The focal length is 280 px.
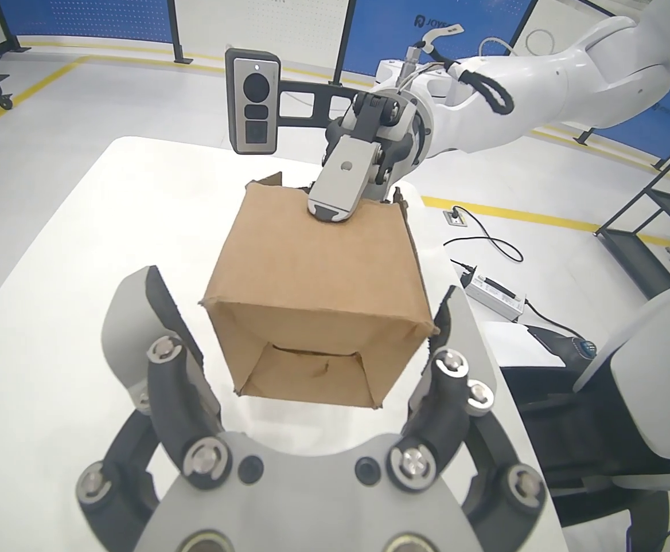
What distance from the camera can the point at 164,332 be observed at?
3.16 inches

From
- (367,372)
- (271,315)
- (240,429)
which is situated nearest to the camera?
(271,315)

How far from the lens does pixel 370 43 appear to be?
2375 mm

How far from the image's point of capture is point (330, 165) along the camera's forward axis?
0.132 meters

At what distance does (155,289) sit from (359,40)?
3.071m

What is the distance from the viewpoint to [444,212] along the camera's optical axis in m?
1.719

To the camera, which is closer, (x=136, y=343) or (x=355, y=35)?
(x=136, y=343)

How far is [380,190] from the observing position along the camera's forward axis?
15.4 centimetres

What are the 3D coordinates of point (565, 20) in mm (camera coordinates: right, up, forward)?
(2029, 2229, 2265)

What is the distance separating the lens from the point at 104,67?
1978 mm

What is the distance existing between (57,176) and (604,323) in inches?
110.79

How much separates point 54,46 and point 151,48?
0.913 meters

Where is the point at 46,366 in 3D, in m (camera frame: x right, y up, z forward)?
(-0.270, -0.085, 0.220)

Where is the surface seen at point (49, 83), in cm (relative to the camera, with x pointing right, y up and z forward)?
(-208.6, 142.2, 166.8)

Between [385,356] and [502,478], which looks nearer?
[502,478]

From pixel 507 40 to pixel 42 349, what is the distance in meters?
3.564

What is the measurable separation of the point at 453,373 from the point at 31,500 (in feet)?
1.013

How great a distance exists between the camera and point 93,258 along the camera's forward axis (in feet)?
0.987

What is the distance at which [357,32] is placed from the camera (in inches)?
90.25

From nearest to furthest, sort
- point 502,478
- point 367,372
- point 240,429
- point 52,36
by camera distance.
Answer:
1. point 502,478
2. point 367,372
3. point 240,429
4. point 52,36

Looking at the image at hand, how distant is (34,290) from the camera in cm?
25.7

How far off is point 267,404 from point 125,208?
0.337 m

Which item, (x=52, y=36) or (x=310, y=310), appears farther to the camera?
(x=52, y=36)
